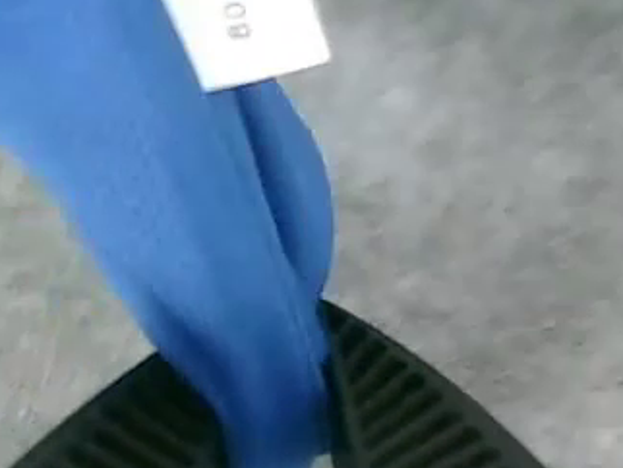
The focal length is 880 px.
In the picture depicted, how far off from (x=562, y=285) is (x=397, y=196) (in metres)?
0.063

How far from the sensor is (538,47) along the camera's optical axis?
26.4 cm

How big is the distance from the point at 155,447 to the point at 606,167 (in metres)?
0.213

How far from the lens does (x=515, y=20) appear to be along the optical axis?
0.261 meters

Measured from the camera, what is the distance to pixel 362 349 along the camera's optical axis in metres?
0.121

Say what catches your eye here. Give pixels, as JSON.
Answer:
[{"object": "small square white label", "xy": [242, 20]}]

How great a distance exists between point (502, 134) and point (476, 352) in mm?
72

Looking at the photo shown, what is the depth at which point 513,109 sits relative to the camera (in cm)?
26.8

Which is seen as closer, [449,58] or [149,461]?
[149,461]

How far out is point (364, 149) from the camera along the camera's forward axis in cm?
26.7

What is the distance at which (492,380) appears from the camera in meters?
0.292

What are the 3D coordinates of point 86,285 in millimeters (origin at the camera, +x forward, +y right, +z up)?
(269, -68, -15)

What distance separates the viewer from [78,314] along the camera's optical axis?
27.1cm

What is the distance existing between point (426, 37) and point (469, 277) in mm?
78

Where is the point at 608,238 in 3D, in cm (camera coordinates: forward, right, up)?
(28.3, 9.6, -0.2)

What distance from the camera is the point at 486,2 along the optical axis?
10.18 inches
